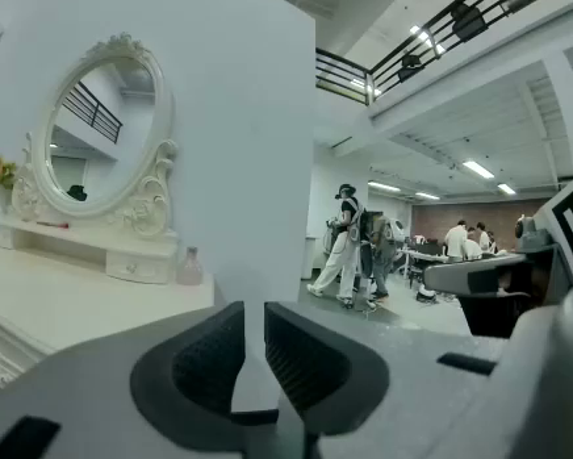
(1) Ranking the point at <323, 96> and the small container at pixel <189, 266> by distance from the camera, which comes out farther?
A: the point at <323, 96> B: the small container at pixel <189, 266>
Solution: A: the point at <323, 96>
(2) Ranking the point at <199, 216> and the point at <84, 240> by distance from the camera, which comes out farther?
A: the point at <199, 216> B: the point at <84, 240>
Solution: A: the point at <199, 216>
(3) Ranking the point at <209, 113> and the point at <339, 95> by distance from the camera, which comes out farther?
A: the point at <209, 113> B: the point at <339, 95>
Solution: B: the point at <339, 95>
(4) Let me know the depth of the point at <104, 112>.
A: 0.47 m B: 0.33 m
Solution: A: 0.47 m
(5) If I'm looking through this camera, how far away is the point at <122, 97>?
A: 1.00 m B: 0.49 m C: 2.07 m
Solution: B: 0.49 m
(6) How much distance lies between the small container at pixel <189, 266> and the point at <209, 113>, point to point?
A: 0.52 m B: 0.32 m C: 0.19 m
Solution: A: 0.52 m
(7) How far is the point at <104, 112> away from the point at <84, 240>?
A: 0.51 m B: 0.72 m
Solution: A: 0.51 m
